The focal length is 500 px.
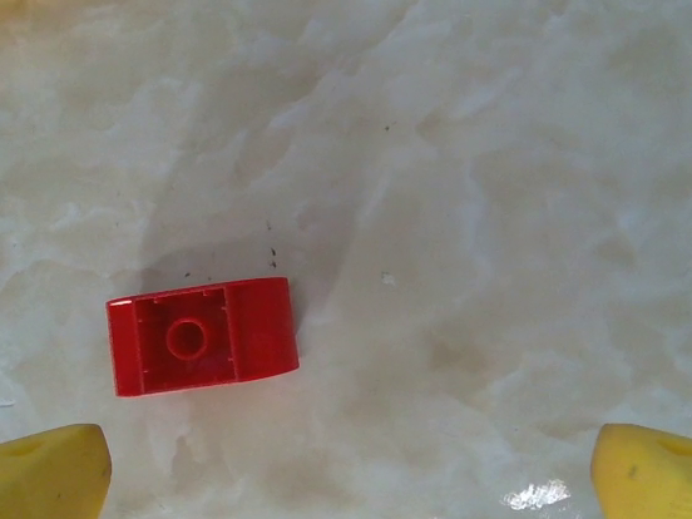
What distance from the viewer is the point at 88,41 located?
19.0cm

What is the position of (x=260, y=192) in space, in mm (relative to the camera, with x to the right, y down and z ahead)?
(-31, -25, 182)

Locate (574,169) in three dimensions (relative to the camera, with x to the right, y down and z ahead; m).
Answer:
(0.082, -0.032, 0.177)

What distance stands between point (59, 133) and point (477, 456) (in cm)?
19.4

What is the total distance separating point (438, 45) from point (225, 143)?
3.44 inches

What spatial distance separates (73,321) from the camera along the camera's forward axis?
18.1 centimetres

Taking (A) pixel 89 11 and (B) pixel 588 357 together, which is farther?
(A) pixel 89 11

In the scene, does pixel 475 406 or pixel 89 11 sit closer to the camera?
pixel 475 406

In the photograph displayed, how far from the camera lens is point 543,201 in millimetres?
176

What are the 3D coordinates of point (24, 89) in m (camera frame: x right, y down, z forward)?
(-0.124, -0.066, 0.190)

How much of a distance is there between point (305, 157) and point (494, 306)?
0.087 m

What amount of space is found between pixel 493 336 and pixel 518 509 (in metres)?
0.060

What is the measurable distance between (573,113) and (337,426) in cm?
14.1

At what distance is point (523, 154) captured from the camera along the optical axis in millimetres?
178

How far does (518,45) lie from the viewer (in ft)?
0.596

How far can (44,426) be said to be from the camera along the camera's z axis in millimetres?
178

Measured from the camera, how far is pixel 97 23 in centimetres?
19.1

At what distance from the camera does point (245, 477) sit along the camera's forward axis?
17.2 cm

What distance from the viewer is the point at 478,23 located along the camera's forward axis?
0.183 m

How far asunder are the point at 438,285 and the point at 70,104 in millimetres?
155
